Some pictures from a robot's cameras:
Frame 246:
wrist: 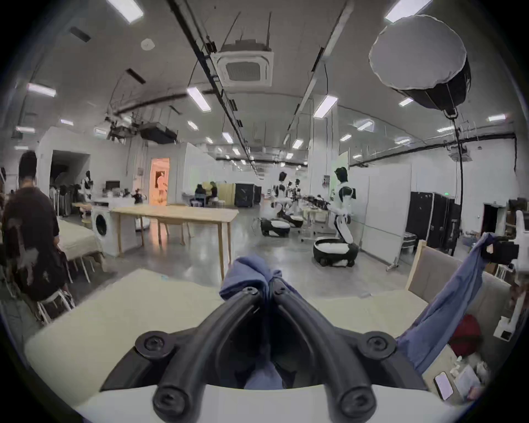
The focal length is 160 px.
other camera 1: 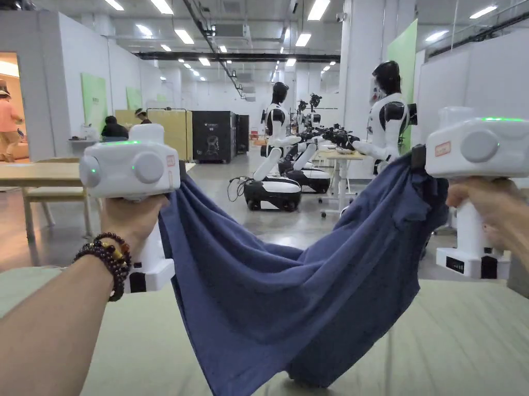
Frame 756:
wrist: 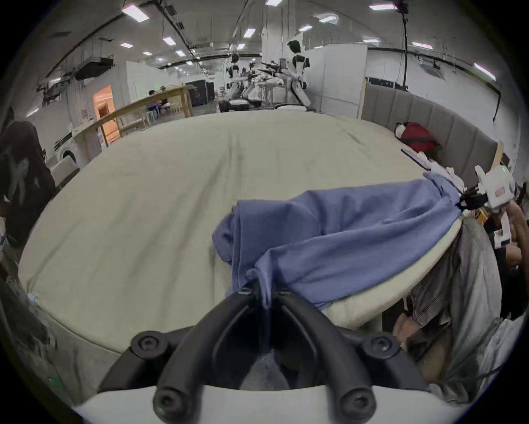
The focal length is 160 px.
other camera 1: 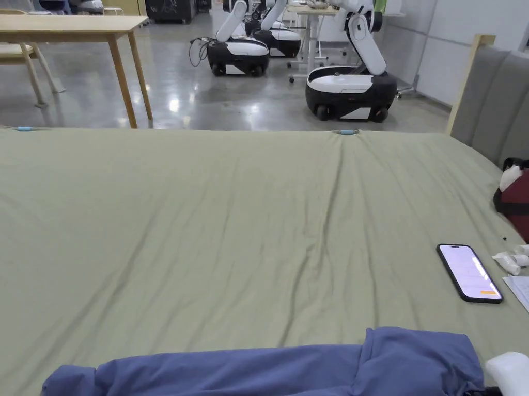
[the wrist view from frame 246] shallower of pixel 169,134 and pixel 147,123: pixel 147,123
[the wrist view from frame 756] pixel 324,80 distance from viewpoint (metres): 2.32
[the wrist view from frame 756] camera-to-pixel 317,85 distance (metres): 2.55
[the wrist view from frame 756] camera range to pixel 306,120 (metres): 0.66
